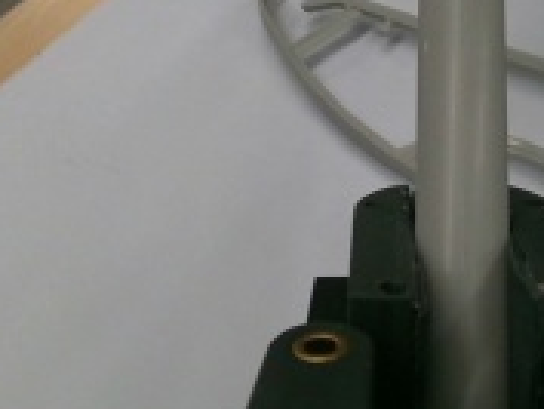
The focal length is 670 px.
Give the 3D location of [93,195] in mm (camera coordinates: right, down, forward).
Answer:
(-96, -5, 388)

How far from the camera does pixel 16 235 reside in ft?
1.27

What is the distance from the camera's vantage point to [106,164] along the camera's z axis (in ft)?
1.31

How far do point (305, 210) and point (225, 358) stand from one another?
84 millimetres

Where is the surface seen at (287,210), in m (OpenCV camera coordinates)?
(0.009, 0.003, 0.346)

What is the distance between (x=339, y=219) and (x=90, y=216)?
13.9cm

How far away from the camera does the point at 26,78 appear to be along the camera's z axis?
460 millimetres

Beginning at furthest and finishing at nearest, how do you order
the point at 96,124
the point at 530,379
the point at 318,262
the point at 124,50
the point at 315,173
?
the point at 124,50 > the point at 96,124 > the point at 315,173 > the point at 318,262 > the point at 530,379

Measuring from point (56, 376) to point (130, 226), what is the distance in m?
0.08

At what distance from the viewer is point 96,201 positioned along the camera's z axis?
0.39 m

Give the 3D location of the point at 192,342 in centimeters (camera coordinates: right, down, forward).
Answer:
(-3.6, 6.4, 31.8)

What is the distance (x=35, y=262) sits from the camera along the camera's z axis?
371 mm

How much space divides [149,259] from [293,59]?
0.457 feet

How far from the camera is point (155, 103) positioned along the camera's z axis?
41.8 cm

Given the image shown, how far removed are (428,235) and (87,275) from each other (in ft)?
0.95

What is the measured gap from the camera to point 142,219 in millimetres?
369

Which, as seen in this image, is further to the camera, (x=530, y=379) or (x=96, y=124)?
(x=96, y=124)

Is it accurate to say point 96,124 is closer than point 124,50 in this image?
Yes

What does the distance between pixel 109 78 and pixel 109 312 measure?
16.7 centimetres

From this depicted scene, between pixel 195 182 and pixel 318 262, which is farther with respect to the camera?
pixel 195 182

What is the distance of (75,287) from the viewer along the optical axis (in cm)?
35.5

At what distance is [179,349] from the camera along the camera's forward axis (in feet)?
1.04

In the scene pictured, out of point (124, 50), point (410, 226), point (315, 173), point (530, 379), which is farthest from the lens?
point (124, 50)
